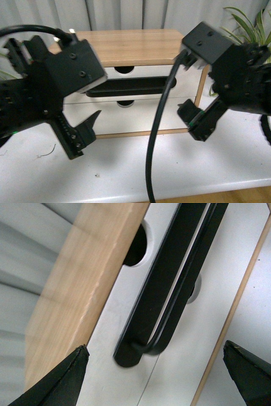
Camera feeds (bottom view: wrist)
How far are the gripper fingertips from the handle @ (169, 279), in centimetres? 6.3 cm
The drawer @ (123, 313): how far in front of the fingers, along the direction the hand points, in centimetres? 3.9 cm
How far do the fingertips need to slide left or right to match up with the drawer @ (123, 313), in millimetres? Left by 19 mm
